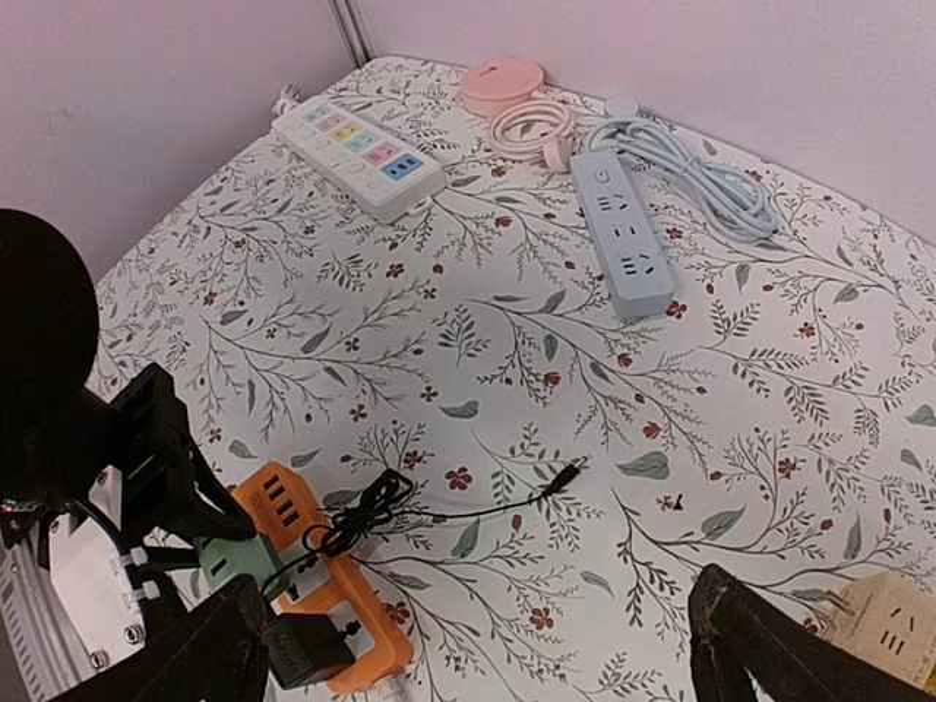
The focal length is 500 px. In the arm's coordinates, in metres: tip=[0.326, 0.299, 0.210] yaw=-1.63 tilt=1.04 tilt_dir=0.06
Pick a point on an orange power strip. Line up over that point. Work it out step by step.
Orange power strip: at (278, 497)
Going straight down, the gripper lands at: (543, 628)
Error right in the picture ≈ -0.164 m
Error up in the picture ≈ 0.081 m
Picture right, in the arm's axes = (cos(yaw), sin(yaw)) = (cos(-1.63), sin(-1.63)) = (-0.059, -0.998)
Picture up, in the arm's axes = (-sin(yaw), cos(yaw)) = (0.998, -0.059)
Move = error right · picture right + error up · picture up = -0.164 · (-0.059, -0.998) + 0.081 · (0.998, -0.059) = (0.091, 0.159) m
New position = tip + move = (0.326, 0.299) + (0.091, 0.159) = (0.417, 0.458) m
Length of the move = √(0.091² + 0.159²) = 0.183 m
Lined up already (within 0.02 m)? 0.183 ≥ 0.02, so no
